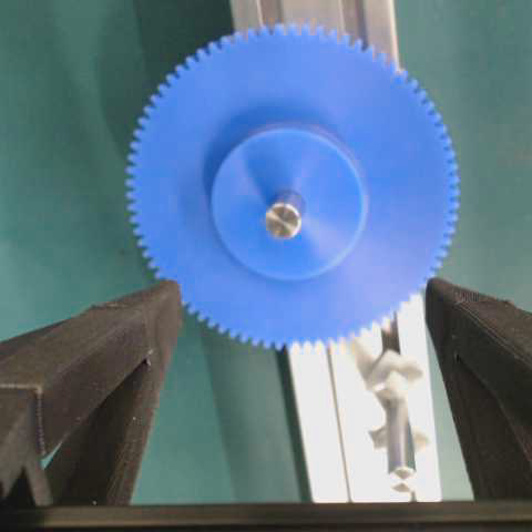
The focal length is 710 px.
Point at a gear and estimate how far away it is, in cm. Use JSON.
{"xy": [293, 122], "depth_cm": 24.0}
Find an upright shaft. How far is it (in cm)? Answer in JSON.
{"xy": [283, 214], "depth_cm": 22.8}
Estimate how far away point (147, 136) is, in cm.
24.7
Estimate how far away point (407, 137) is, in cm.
24.2
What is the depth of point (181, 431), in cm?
33.9
